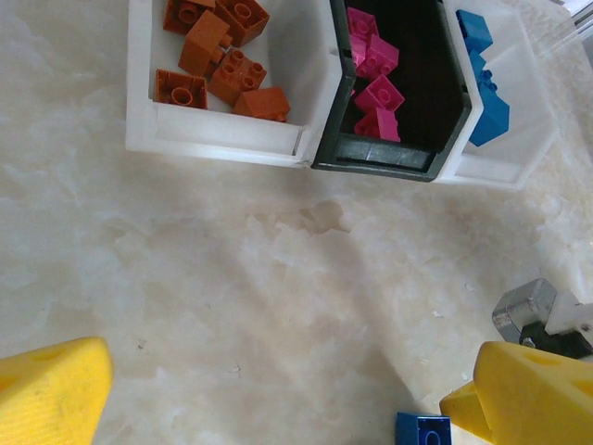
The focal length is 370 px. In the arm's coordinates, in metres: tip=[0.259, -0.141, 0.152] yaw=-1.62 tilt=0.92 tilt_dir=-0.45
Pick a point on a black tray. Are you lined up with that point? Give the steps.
Black tray: pixel (417, 121)
Going straight down, the gripper lands at: (180, 361)
Offset right in the image ~ 0.173 m
Offset up in the image ~ 0.200 m
Image right, in the arm's axes = (cos(yaw), sin(yaw)) = (cos(-1.62), sin(-1.62)) = (-0.049, -0.999)
Image up, in the arm's axes = (-sin(yaw), cos(yaw)) = (0.999, -0.049)
Move = offset right * image right + offset up * image up = 0.173 * (-0.049, -0.999) + 0.200 * (0.999, -0.049) = (0.191, -0.183) m
Target = tip + move = (0.259, -0.141) + (0.191, -0.183) = (0.450, -0.324) m
Distance to move = sqrt(0.191**2 + (-0.183)**2) = 0.265 m
Lined up (within 0.02 m)? 0.265 >= 0.02, so no
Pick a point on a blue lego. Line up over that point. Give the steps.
Blue lego: pixel (422, 431)
Going straight down, the gripper lands at: (180, 361)
Offset right in the image ~ 0.163 m
Offset up in the image ~ -0.043 m
Image right, in the arm's axes = (cos(yaw), sin(yaw)) = (cos(-1.62), sin(-1.62)) = (-0.049, -0.999)
Image up, in the arm's axes = (-sin(yaw), cos(yaw)) = (0.999, -0.049)
Move = offset right * image right + offset up * image up = 0.163 * (-0.049, -0.999) + (-0.043) * (0.999, -0.049) = (-0.051, -0.161) m
Target = tip + move = (0.259, -0.141) + (-0.051, -0.161) = (0.208, -0.302) m
Distance to move = sqrt((-0.051)**2 + (-0.161)**2) = 0.169 m
Already lined up (within 0.02 m)? 0.169 >= 0.02, so no
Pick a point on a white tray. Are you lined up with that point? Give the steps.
White tray: pixel (519, 139)
Going straight down, the gripper lands at: (180, 361)
Offset right in the image ~ 0.293 m
Offset up in the image ~ 0.209 m
Image right, in the arm's axes = (cos(yaw), sin(yaw)) = (cos(-1.62), sin(-1.62)) = (-0.049, -0.999)
Image up, in the arm's axes = (-sin(yaw), cos(yaw)) = (0.999, -0.049)
Move = offset right * image right + offset up * image up = 0.293 * (-0.049, -0.999) + 0.209 * (0.999, -0.049) = (0.194, -0.303) m
Target = tip + move = (0.259, -0.141) + (0.194, -0.303) = (0.453, -0.444) m
Distance to move = sqrt(0.194**2 + (-0.303)**2) = 0.360 m
Lined up (within 0.02 m)? 0.360 >= 0.02, so no
